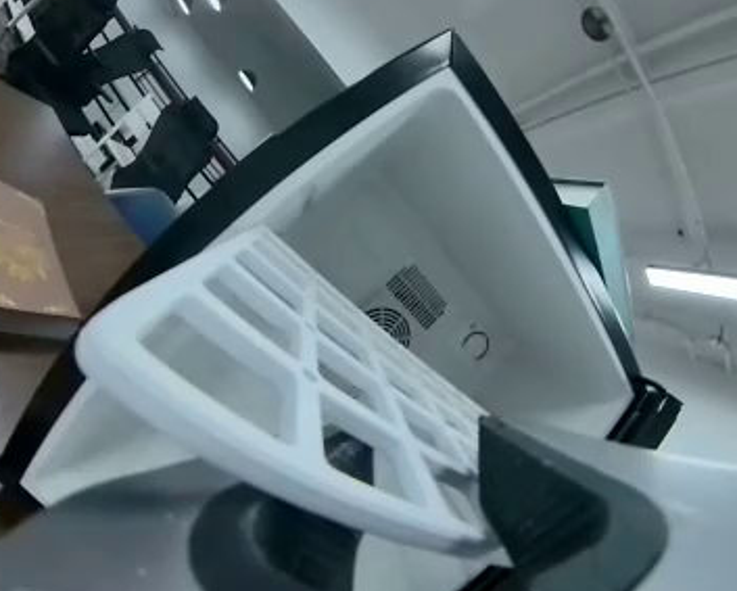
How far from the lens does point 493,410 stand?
39.7 cm

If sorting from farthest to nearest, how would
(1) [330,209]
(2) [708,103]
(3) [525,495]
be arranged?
1. (2) [708,103]
2. (1) [330,209]
3. (3) [525,495]

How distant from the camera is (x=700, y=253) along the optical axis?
5.307 ft

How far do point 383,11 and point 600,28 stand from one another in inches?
77.21

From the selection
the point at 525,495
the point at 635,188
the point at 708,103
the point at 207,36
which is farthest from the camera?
the point at 207,36

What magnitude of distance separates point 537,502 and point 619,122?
2.730 metres

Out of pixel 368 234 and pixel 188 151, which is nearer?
pixel 368 234

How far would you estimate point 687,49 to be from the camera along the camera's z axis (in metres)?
0.918

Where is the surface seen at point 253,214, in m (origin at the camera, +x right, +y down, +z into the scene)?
(-0.060, -0.041, 0.159)

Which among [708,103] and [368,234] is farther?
[708,103]

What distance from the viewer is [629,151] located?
5.718ft

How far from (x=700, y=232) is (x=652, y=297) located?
111.3 cm

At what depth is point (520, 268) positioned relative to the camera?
0.879 ft

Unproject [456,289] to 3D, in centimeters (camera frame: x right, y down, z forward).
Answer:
(11.8, -0.8, 41.7)

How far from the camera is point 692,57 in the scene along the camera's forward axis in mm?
929

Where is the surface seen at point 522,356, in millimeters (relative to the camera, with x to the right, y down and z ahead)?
(222, 93, 423)

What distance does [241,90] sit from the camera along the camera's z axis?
3.408m

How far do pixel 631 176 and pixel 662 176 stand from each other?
0.282 metres

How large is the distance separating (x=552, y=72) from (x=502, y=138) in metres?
2.744

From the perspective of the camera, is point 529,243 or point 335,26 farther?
point 335,26

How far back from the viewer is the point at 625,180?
1.962 metres

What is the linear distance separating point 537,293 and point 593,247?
81 millimetres

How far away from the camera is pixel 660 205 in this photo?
1.811m
